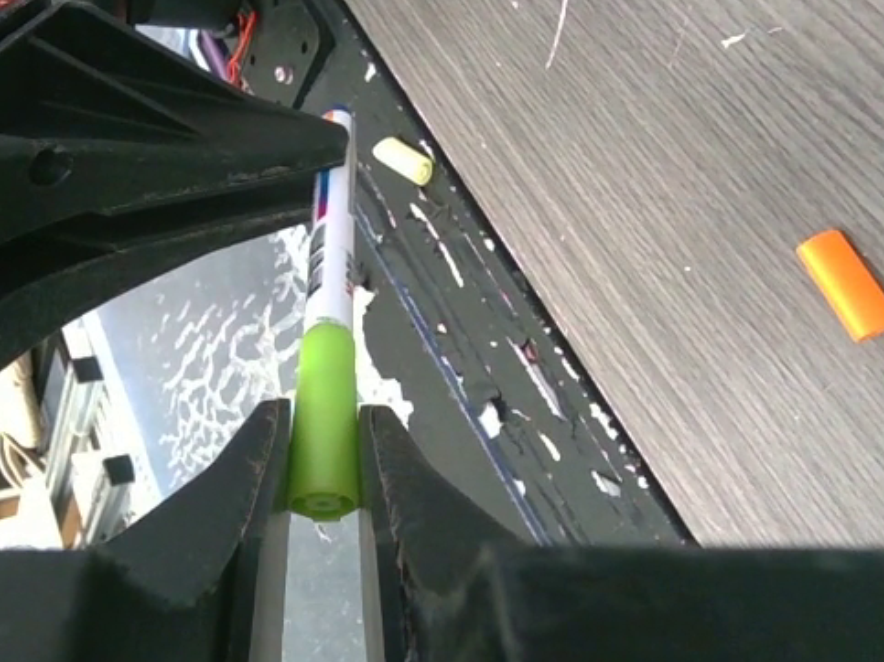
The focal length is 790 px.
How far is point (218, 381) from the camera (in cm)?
57.0
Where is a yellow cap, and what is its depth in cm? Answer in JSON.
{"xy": [403, 158], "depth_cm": 36.0}
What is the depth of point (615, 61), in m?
0.272
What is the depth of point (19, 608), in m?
0.032
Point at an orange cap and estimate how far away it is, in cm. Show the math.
Pixel: (848, 284)
Endpoints: (812, 236), (883, 334)
Apparent size = √((883 − 812)² + (334 − 236)²) = 121 px
Actual size ≈ 3.1 cm
Distance = focal length × actual size ÷ apparent size = 790 × 3.1 ÷ 121 = 20.2 cm
